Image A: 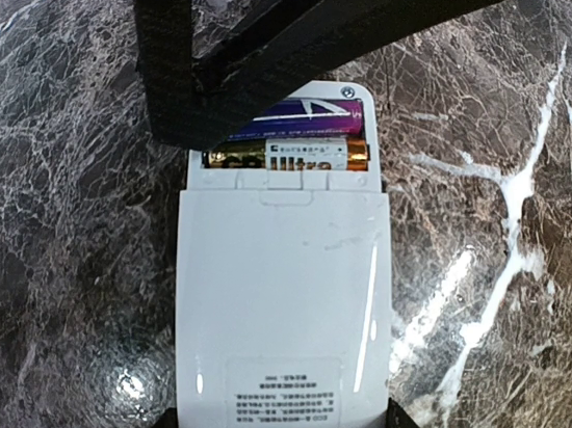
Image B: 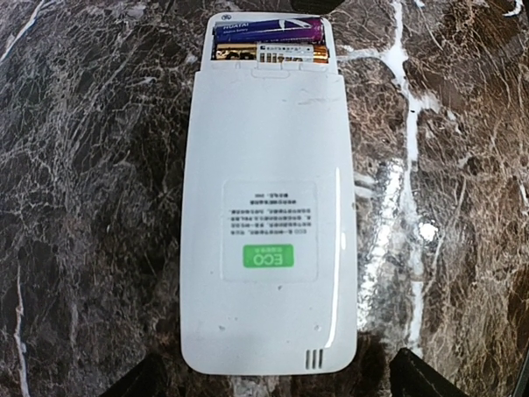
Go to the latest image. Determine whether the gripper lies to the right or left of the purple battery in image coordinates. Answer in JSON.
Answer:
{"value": "left"}
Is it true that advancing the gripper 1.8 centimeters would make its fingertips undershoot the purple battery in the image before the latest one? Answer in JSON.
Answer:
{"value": true}
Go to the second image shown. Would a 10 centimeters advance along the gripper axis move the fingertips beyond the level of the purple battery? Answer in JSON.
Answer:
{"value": true}
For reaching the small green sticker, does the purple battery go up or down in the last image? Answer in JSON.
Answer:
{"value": "down"}
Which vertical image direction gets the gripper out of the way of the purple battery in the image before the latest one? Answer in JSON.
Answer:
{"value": "down"}
